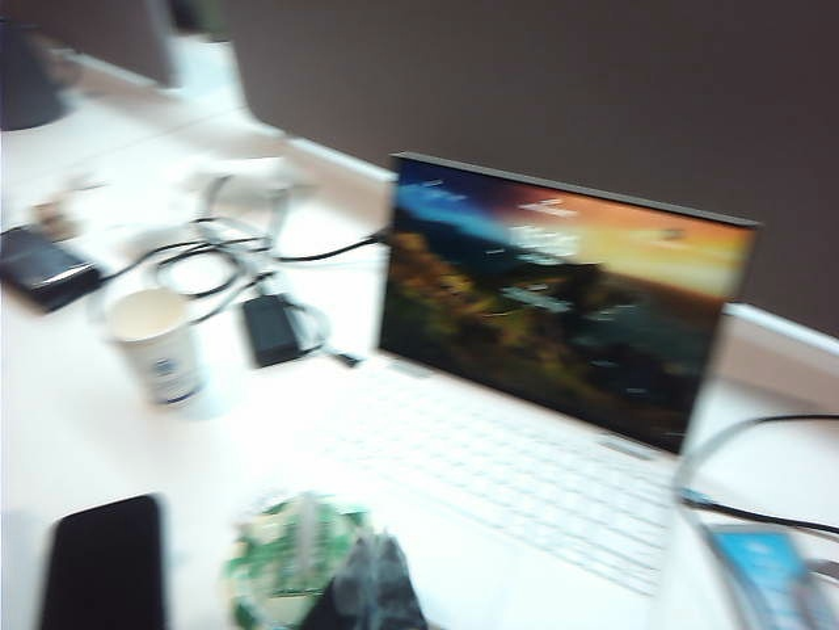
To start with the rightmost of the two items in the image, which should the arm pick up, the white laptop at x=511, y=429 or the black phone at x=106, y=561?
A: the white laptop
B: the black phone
A: the white laptop
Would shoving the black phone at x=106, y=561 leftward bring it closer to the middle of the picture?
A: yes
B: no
B: no
